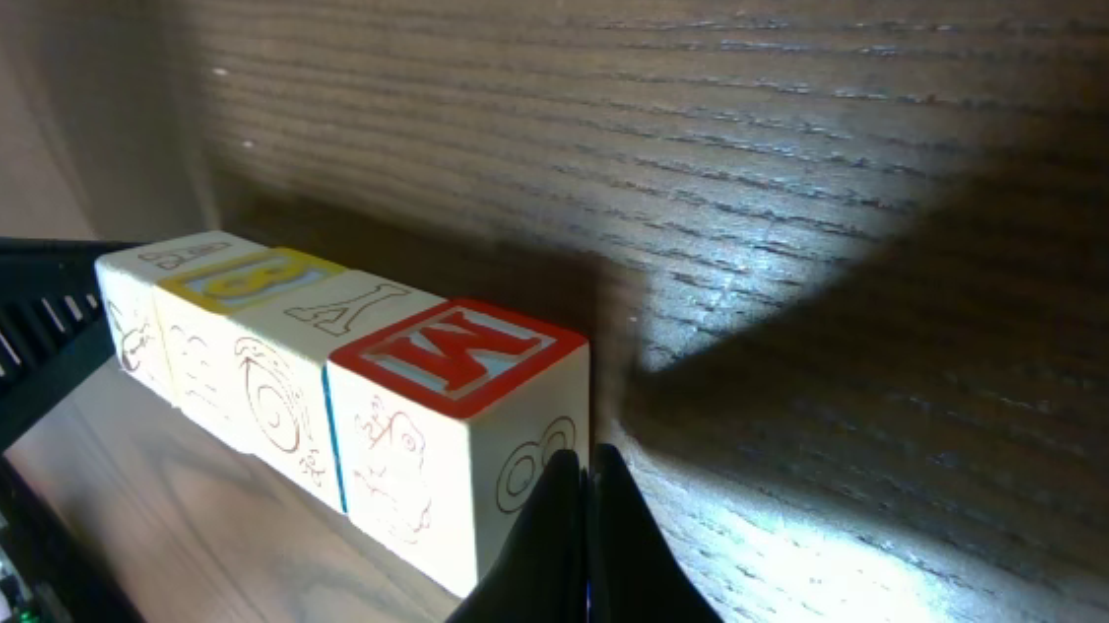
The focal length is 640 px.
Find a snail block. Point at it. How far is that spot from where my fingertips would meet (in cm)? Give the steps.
Where the fingertips would meet: at (571, 500), depth ≈ 9.5 cm
Snail block: at (457, 387), depth ≈ 9.0 cm
Ahead = object depth - fingertip depth = 9.0 - 9.5 = -0.5 cm
Right of the fingertips ≈ -1.6 cm
Down from the fingertips ≈ -1.8 cm
Total distance = √(ahead² + right² + down²) = √((-0.5)² + (-1.6)² + (-1.8)²) = 2.5 cm
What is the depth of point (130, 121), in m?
0.183
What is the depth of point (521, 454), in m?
0.092
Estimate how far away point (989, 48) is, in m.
0.062
